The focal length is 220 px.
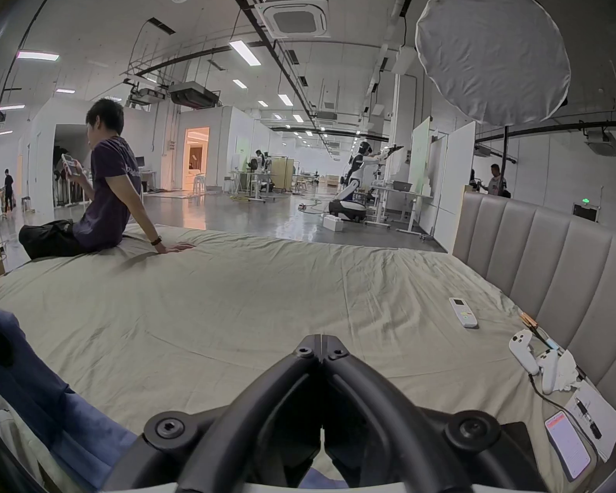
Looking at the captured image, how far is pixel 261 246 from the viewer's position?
0.941 metres

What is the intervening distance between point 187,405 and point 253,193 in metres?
6.173

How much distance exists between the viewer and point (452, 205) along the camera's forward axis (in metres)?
2.556

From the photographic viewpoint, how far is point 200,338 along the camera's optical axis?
38.4 centimetres

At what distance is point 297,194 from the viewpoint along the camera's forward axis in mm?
6681

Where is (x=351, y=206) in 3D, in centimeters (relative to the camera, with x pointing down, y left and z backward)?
(-73.1, -79.7, -396.5)

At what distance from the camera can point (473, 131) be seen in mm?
1867

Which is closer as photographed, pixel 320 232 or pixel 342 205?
pixel 320 232

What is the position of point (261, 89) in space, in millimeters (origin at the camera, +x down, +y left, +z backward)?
(-5338, 1685, -6225)

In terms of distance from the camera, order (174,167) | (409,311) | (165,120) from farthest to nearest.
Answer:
(174,167) > (165,120) > (409,311)

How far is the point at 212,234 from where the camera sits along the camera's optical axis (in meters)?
1.054

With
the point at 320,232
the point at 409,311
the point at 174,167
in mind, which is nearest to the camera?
the point at 409,311

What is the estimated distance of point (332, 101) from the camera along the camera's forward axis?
21.343 ft

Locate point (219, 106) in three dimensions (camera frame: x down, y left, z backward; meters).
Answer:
(-4.621, 3.033, -6.055)

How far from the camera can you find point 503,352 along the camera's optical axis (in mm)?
335

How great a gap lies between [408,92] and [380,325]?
664.1 centimetres

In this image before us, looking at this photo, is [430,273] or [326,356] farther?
[430,273]

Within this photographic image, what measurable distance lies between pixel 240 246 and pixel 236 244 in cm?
3.3

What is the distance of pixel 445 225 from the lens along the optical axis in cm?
277.8

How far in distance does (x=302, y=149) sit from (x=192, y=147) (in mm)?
3812

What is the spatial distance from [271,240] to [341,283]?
47.1cm

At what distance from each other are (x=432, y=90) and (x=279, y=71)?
4712 millimetres

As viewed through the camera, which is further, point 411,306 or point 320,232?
point 320,232
